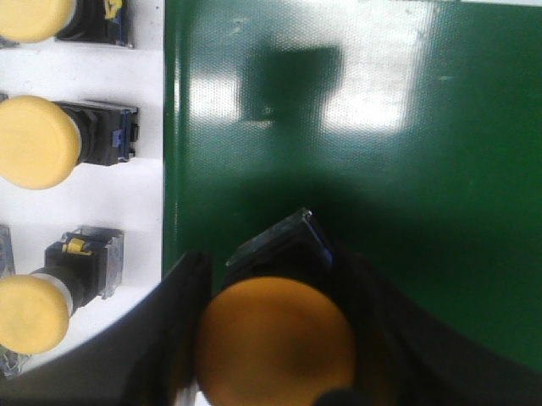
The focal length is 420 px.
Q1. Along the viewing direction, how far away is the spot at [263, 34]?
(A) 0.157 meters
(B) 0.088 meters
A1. (A)

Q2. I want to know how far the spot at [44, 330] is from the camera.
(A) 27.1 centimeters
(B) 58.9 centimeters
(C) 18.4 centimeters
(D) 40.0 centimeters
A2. (C)

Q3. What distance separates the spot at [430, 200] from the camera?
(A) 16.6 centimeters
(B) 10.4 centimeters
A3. (A)

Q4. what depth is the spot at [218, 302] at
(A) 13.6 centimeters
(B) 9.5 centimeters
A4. (B)

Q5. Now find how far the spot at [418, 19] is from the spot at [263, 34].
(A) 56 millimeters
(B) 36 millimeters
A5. (A)

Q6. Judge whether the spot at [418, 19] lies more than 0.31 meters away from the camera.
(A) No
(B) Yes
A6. (A)

